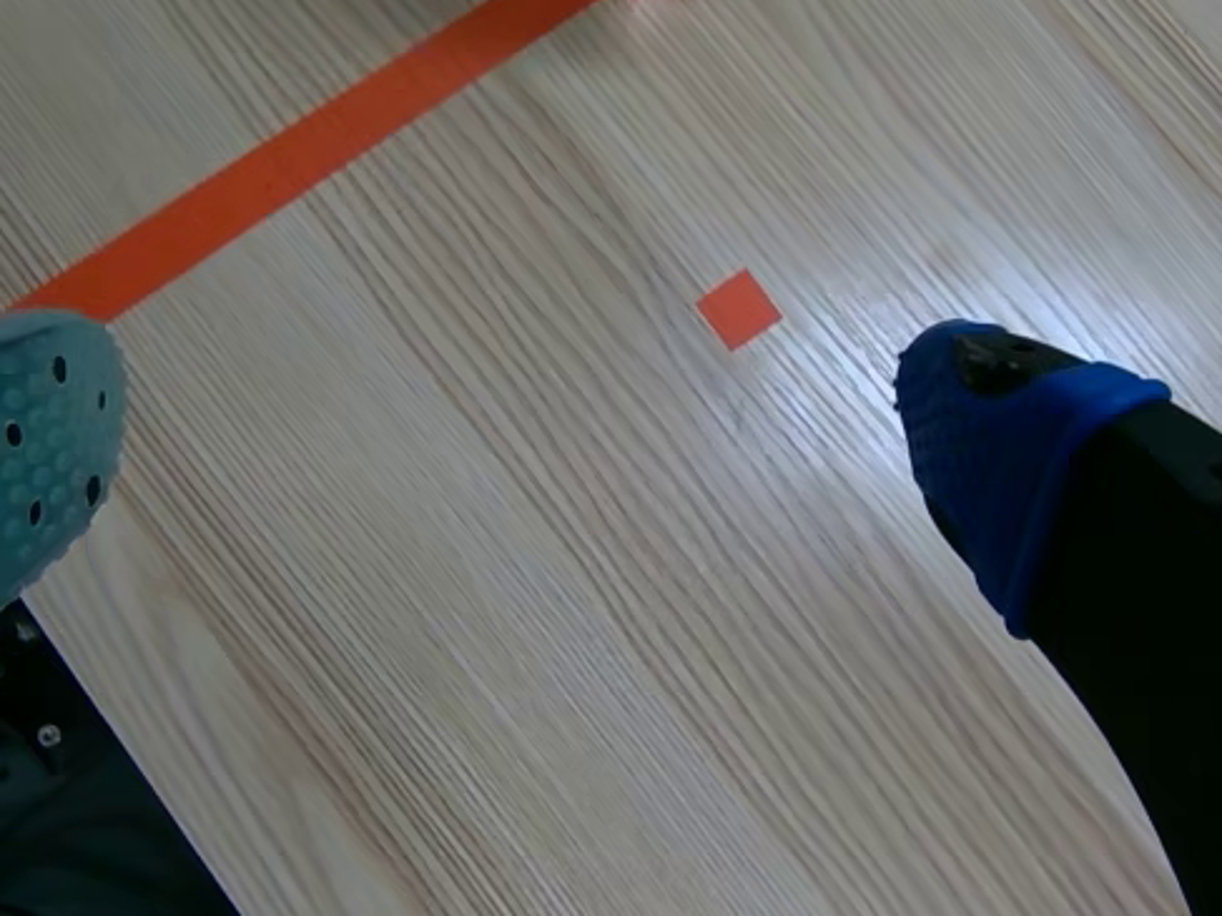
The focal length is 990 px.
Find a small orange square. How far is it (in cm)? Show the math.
Location: (741, 309)
Edges: (712, 330), (762, 292)
Span in the image = √((762 - 712)² + (330 - 292)²) = 63 px
Real span ≈ 2.0 cm
Depth = focal length × real span / span in the image = 990 × 2.0 / 63 = 31.4 cm
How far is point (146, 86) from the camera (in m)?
0.297
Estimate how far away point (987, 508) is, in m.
0.098
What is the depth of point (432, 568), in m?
0.279
